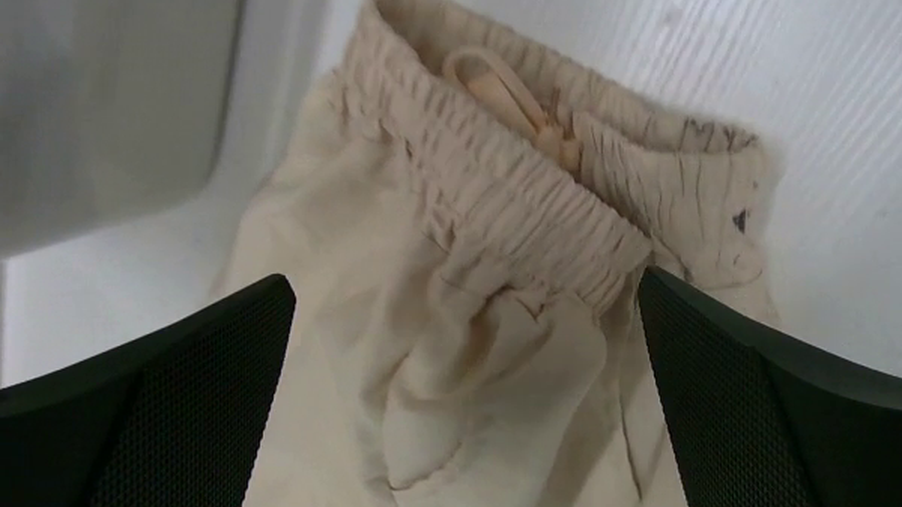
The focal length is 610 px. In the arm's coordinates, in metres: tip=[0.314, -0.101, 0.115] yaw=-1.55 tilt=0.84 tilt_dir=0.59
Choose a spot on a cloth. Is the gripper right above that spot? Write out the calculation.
Cloth: pixel (466, 415)
Spot straight below the gripper: (559, 238)
Error right in the picture ≈ -0.026 m
Error up in the picture ≈ -0.061 m
Picture right, in the arm's axes = (cos(yaw), sin(yaw)) = (cos(-1.55), sin(-1.55)) = (0.021, -1.000)
Picture up, in the arm's axes = (-sin(yaw), cos(yaw)) = (1.000, 0.021)
Move = error right × picture right + error up × picture up = -0.026 × (0.021, -1.000) + (-0.061) × (1.000, 0.021) = (-0.062, 0.025) m
New position = tip + move = (0.314, -0.101) + (-0.062, 0.025) = (0.252, -0.076) m
Distance to move = √((-0.062)² + 0.025²) = 0.067 m
Lined up (within 0.02 m)? 0.067 ≥ 0.02, so no
